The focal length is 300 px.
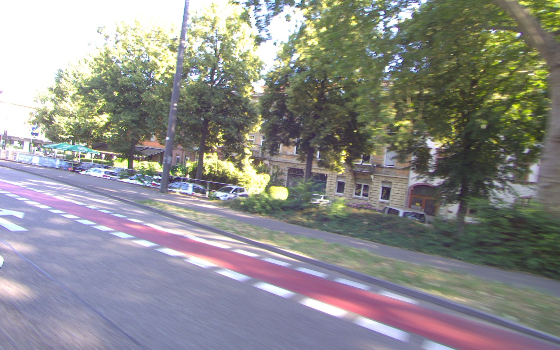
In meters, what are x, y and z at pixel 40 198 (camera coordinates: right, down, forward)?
(-7.81, 0.74, 9.90)

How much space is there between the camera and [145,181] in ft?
56.7

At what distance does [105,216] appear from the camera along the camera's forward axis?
27.0ft

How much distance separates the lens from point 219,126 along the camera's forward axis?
1221 inches

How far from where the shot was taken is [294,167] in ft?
124

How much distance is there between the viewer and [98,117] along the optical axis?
92.2ft

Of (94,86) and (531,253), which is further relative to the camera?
(94,86)

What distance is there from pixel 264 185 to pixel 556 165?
94.1 ft

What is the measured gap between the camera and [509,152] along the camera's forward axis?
1568 cm

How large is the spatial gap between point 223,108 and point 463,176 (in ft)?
62.7

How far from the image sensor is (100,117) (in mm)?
26873

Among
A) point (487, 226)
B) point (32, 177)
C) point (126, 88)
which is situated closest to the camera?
point (487, 226)

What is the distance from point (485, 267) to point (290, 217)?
5.96m

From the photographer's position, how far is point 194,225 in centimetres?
854

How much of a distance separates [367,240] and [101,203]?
9.18 meters

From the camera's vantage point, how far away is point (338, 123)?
17.4 metres

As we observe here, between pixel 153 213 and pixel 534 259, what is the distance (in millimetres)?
10445

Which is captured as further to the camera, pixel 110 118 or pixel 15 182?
pixel 110 118

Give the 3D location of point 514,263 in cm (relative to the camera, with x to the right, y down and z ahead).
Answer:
(554, 200, 695)

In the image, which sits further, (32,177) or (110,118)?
(110,118)

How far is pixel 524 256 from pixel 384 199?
3084 cm

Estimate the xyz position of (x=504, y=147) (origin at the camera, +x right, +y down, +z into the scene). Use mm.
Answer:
(11900, -1406, 15721)

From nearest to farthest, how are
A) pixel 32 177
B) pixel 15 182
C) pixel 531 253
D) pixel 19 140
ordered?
pixel 531 253 → pixel 15 182 → pixel 32 177 → pixel 19 140
